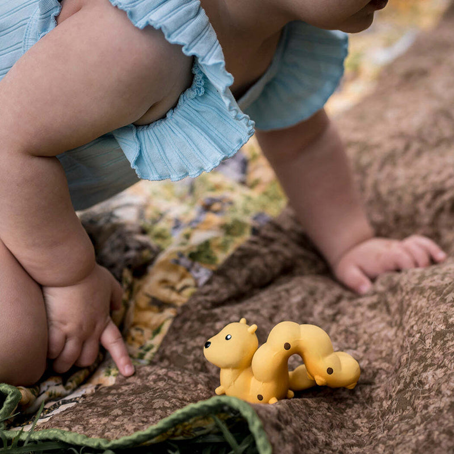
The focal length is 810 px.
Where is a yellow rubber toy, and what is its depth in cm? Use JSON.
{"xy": [273, 360], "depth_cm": 64.0}
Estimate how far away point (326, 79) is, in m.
0.92
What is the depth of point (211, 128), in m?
0.73
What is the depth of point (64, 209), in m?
0.72
